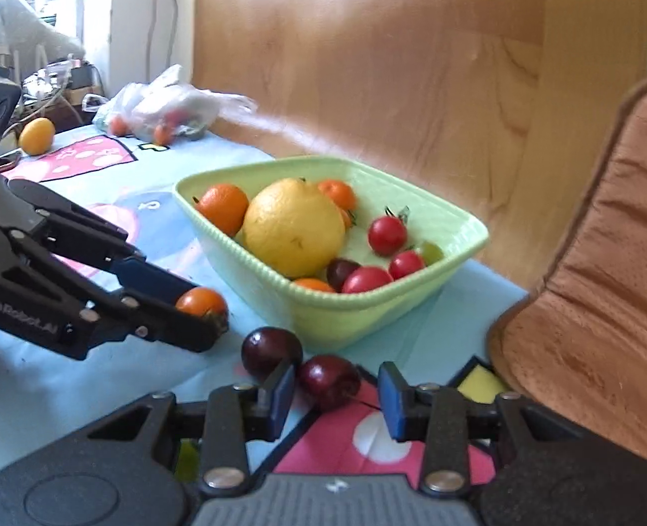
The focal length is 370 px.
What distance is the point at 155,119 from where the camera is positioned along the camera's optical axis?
0.49 meters

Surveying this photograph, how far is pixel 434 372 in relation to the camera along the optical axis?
0.617 ft

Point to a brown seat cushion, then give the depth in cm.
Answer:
(644,272), 20.8 cm

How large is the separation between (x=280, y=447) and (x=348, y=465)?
29 mm

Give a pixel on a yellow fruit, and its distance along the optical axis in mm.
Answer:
[37,135], 435 mm

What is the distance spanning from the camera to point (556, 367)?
0.18 m

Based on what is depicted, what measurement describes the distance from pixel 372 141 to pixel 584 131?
235 mm

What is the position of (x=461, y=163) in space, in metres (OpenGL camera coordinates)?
(0.132, 0.098, -0.336)

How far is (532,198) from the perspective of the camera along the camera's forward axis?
0.29 metres

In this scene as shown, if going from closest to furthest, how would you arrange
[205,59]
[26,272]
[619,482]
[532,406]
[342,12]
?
[619,482] → [532,406] → [26,272] → [342,12] → [205,59]

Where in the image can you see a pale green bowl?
(424, 287)

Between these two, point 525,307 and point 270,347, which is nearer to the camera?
point 270,347

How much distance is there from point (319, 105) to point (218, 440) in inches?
17.58

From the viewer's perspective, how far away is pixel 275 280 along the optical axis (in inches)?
6.06

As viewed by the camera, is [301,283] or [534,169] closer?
[301,283]

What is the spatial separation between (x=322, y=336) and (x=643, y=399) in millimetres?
210

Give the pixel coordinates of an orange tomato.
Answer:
(201, 302)

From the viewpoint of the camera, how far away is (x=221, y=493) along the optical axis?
51mm

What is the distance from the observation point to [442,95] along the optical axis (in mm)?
320

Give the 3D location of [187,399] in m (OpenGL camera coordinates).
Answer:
(-0.063, -0.062, -0.156)

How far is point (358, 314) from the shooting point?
159mm
